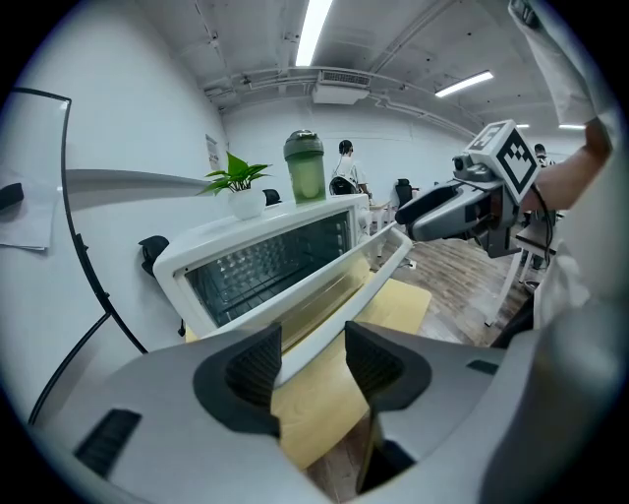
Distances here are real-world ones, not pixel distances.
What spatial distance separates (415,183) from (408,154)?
2.565ft

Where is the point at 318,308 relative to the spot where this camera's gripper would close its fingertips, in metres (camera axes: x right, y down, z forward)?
(0.006, 0.080, 0.210)

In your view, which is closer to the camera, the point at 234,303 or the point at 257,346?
the point at 257,346

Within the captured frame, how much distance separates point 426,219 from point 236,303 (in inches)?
18.85

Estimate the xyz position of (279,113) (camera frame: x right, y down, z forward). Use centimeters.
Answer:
(-68.0, -280.8, 239.1)

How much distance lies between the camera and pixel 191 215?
1.431 meters

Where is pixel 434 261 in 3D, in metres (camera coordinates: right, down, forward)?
(1.646, 0.162, 1.660)

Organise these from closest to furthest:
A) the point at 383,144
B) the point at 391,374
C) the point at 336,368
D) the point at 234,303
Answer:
1. the point at 391,374
2. the point at 336,368
3. the point at 234,303
4. the point at 383,144

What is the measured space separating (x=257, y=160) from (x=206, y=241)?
10.733ft

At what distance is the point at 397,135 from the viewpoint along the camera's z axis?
9.176ft

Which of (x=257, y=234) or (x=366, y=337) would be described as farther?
(x=257, y=234)

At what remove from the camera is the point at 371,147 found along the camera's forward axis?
287.3 cm

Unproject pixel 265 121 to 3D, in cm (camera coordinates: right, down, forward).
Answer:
(-95.8, -262.9, 241.2)

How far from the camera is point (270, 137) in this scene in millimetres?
2551

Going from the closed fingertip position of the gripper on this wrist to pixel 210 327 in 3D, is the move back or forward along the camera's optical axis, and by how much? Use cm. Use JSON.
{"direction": "forward", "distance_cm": 5.3}

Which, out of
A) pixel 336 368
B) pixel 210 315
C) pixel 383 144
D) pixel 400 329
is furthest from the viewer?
pixel 383 144

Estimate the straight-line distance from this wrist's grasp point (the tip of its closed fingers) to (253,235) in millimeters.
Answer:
131

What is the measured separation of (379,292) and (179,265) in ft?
1.465

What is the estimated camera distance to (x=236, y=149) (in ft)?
8.294

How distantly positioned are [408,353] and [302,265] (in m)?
0.494

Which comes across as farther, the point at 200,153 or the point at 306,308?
the point at 200,153

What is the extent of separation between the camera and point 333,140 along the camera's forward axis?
2744mm

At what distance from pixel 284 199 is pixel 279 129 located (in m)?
1.492

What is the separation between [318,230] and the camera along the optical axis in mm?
419

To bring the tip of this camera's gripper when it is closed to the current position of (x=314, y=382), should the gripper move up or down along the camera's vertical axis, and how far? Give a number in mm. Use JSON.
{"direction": "down", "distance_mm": 186}

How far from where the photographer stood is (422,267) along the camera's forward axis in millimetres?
1615

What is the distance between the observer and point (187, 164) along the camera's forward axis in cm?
119.2
